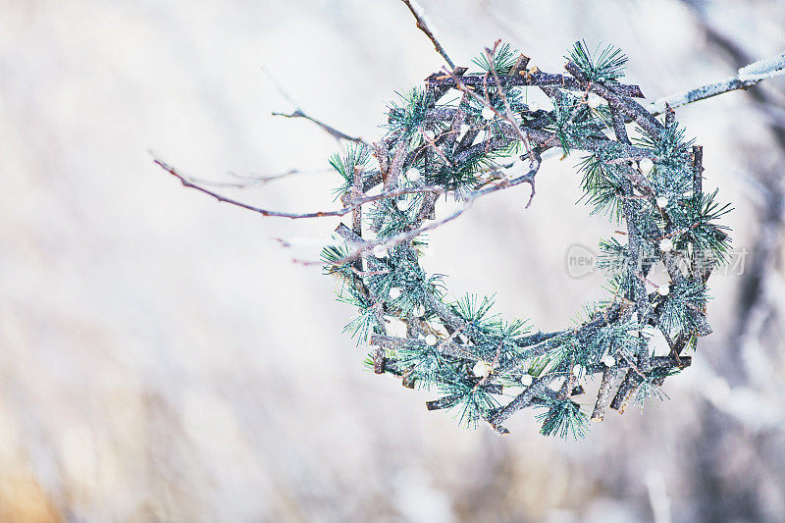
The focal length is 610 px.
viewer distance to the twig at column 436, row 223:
410 mm
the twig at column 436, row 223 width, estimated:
4 mm
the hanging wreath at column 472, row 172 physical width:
296 mm
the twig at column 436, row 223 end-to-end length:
169 mm
